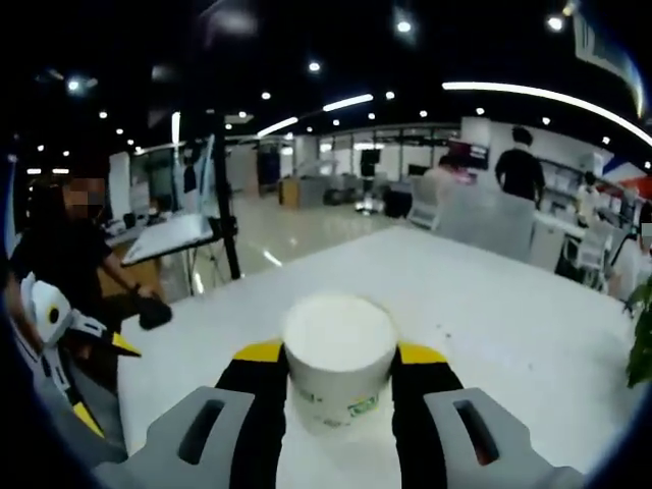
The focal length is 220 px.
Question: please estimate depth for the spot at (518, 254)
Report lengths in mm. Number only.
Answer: 668

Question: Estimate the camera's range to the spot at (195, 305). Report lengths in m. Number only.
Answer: 0.441

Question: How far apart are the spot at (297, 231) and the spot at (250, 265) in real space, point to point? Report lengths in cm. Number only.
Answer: 136.8

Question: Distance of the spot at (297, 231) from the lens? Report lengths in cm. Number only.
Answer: 381.3

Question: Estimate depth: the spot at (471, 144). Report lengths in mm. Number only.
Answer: 2121

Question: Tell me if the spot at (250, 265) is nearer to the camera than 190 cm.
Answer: No

